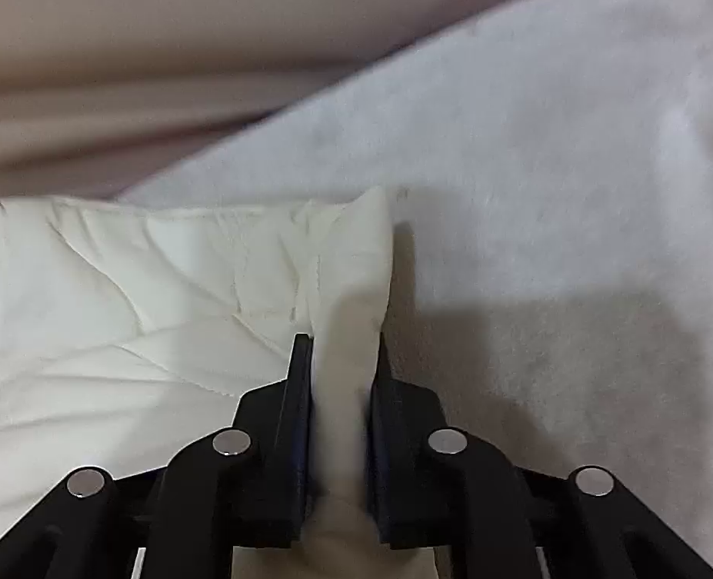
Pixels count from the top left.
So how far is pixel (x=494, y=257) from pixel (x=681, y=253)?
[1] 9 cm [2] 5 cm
2
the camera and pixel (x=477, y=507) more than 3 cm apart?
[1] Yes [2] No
1
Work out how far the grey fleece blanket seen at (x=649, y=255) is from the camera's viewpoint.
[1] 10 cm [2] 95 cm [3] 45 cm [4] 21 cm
1
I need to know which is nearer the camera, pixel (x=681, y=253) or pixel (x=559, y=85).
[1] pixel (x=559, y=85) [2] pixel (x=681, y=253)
2
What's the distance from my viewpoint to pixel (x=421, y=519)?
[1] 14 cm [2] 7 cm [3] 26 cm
2
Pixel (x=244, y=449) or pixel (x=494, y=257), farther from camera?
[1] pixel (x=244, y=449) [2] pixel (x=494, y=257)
2
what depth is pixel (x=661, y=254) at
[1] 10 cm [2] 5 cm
1
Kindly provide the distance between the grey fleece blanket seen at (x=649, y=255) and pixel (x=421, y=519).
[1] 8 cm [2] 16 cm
1
